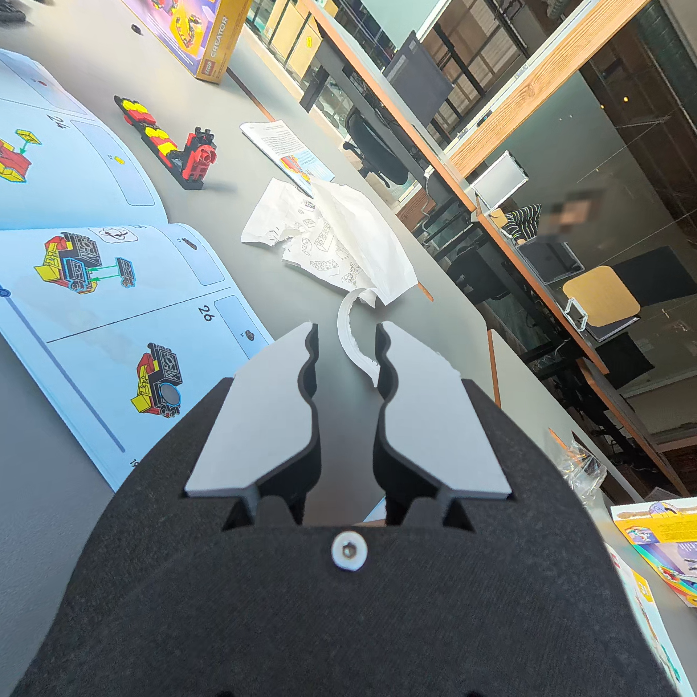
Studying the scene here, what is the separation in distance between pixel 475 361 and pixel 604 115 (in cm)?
382.5

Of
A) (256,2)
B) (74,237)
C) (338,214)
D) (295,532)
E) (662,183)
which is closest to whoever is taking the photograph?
(295,532)

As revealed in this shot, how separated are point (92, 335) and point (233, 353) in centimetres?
6.3

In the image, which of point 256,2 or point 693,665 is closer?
point 693,665

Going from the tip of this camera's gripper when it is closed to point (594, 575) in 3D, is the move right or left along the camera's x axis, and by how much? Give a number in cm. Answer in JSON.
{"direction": "right", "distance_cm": 4.3}

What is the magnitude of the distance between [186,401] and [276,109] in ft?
1.591

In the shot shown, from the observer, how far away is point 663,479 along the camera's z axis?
2.028m

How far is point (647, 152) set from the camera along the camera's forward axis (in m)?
2.751

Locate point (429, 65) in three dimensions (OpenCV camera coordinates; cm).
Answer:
(54.9, -191.4, 197.8)

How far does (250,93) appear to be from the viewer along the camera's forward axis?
0.400m

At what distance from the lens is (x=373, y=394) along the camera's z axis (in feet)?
0.815

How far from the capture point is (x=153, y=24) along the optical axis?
30.1 cm

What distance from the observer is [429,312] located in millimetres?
434

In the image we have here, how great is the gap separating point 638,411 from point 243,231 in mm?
5822

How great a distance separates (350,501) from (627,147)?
420.6cm

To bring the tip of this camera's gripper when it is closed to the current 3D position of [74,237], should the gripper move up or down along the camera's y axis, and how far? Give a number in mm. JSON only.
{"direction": "up", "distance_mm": 42}

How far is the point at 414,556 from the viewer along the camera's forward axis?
0.160 feet

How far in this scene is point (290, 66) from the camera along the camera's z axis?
347.4cm

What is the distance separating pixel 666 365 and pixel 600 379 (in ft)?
9.402

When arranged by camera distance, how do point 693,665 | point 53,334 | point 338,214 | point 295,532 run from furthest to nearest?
point 693,665, point 338,214, point 53,334, point 295,532

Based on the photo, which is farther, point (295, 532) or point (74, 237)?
point (74, 237)

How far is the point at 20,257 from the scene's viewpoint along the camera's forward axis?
118 millimetres

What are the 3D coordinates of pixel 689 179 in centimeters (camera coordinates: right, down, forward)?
(321.9, -159.3, 275.7)

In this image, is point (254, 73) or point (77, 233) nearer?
point (77, 233)

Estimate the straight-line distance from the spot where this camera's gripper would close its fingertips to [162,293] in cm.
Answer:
9.9

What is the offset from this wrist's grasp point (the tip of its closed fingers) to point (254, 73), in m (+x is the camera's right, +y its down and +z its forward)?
(-0.145, -0.416, 0.309)

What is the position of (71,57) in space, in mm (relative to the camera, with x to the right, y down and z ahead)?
(-203, -213, 214)
